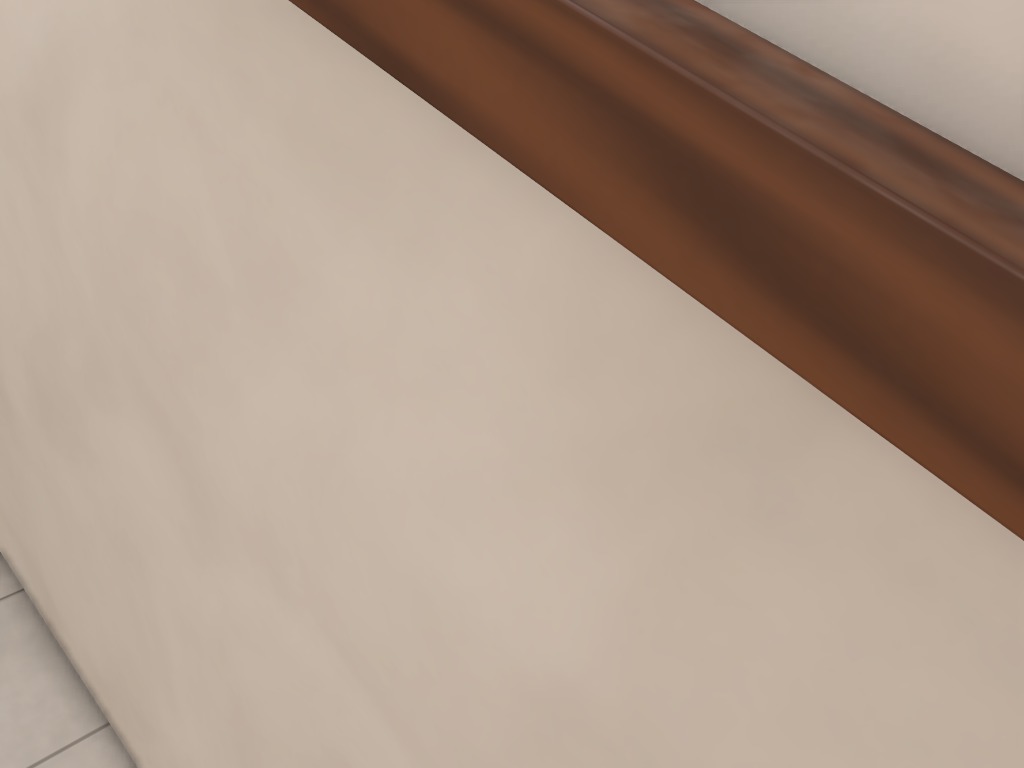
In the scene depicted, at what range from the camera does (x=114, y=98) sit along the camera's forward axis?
75.6 cm

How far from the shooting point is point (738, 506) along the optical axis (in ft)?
1.42

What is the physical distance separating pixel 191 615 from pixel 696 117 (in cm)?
91.3

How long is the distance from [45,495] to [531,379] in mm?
1035

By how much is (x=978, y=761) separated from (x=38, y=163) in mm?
923

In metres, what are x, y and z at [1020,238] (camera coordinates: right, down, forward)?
(0.127, -0.036, 0.235)

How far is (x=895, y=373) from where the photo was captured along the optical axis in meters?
0.25

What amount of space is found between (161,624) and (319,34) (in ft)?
2.63

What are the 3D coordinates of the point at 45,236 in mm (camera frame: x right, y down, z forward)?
(-482, -152, 971)

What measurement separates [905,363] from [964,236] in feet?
0.12

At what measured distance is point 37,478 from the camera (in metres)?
1.30

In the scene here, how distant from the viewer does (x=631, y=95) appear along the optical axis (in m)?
0.28

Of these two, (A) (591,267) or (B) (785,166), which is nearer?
(B) (785,166)

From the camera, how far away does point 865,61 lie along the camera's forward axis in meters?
0.33

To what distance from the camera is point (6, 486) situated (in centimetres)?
144.0

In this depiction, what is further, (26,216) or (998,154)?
(26,216)

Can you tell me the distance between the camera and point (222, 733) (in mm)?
1074

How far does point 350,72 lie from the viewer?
20.99 inches

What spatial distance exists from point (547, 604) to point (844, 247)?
35.9cm

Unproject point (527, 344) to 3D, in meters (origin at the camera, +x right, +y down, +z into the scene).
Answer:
(0.008, -0.021, 0.500)

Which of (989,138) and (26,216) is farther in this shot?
(26,216)

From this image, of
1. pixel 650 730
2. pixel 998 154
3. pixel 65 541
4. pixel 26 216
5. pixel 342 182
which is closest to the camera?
pixel 998 154

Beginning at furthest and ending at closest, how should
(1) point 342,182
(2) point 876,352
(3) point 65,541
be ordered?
(3) point 65,541 > (1) point 342,182 > (2) point 876,352
